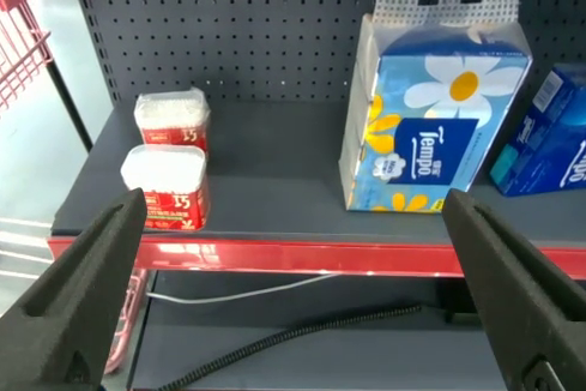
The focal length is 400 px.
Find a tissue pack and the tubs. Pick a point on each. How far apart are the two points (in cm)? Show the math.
Tissue pack: pixel (438, 114), depth: about 39.7 cm
Tubs: pixel (165, 185), depth: about 43.2 cm
Difference in the image plane: about 28.9 cm
Depth difference = 43.2 - 39.7 = 3.5 cm
Straight-line distance = sqrt(difference in the image plane^2 + depth difference^2) = sqrt(28.9^2 + 3.5^2) = 29.1 cm
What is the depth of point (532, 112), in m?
0.47
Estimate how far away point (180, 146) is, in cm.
46.4
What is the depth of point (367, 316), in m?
0.86
